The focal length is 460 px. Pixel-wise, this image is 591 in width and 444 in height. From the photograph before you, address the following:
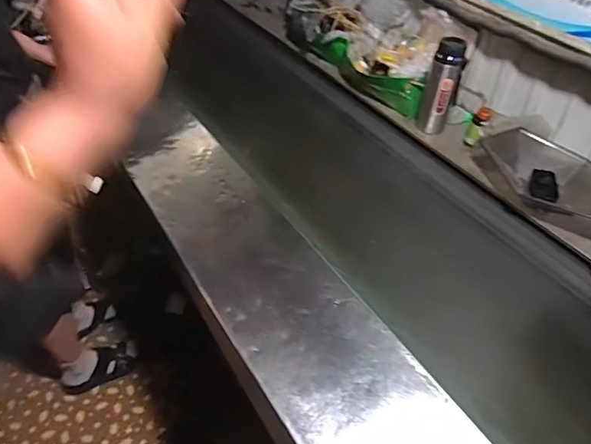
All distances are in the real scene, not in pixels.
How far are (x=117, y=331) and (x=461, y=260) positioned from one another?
3.992ft

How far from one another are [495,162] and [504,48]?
31.7 cm

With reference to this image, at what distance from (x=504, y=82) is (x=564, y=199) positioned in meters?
0.369

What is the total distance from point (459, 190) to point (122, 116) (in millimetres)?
949

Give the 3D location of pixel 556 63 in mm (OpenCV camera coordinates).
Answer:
(609, -364, 1080)

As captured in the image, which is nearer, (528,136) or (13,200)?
(13,200)

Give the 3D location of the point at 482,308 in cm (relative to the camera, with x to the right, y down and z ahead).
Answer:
(45.9, 21.5, 109.5)

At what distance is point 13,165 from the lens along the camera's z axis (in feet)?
0.914

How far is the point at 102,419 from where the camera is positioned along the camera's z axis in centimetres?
138.7

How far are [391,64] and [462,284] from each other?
61.5cm

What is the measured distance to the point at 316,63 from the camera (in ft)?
5.294

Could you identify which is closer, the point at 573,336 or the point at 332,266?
the point at 332,266

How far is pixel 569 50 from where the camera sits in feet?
3.391

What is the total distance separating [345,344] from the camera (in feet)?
2.339

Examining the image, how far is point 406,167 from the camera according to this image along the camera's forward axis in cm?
117.6

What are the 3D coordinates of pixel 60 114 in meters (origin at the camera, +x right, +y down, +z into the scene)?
(-0.145, -0.065, 0.291)

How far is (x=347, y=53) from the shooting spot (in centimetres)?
140.9

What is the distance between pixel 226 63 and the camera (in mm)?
1439

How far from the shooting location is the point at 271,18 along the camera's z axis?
181.3 cm

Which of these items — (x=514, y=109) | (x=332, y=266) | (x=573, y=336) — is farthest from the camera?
(x=514, y=109)

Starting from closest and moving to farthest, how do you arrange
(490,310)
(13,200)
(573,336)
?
(13,200)
(573,336)
(490,310)

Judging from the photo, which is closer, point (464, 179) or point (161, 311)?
point (464, 179)

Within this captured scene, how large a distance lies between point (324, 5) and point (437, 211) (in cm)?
80.5
